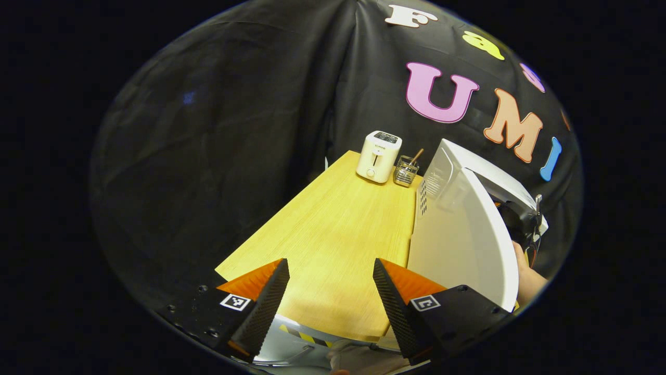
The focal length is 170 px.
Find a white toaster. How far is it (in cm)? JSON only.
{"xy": [382, 144], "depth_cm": 51.8}
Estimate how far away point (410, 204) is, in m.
0.526
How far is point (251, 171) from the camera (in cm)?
45.0
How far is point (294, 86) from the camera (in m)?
0.455
